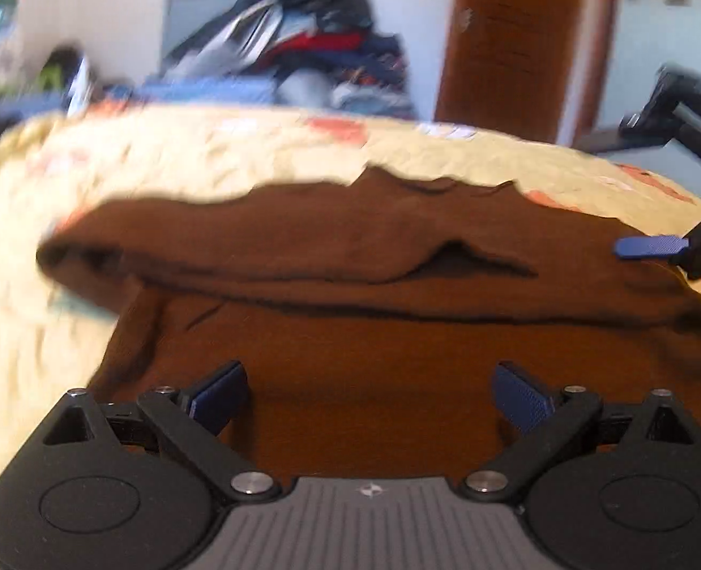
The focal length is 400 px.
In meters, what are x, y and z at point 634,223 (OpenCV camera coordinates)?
(0.328, -0.068, 0.373)

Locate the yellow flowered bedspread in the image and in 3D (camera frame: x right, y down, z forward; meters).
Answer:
(173, 164), at (-0.181, -0.120, 0.366)

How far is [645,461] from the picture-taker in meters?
0.054

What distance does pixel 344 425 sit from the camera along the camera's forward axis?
0.144 meters

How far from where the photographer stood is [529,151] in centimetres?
57.0

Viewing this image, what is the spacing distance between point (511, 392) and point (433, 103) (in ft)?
8.048

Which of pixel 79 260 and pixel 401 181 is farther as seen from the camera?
pixel 401 181

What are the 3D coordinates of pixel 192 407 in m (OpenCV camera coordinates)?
(-0.042, 0.032, 0.096)

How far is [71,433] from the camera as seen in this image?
7.6cm

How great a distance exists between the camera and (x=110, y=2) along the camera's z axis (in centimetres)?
175.4

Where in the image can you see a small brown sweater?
(376, 287)

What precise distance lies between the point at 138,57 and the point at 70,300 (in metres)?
2.633

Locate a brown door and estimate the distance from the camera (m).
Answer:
(521, 25), 1.923 m

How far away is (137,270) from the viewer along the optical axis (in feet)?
0.624

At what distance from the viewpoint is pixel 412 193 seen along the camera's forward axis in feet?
1.139

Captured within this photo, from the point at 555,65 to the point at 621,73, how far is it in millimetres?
1263

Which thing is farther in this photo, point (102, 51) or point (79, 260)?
point (102, 51)

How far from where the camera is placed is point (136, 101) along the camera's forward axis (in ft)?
2.616

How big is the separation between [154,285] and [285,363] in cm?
8.7

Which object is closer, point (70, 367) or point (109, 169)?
point (70, 367)
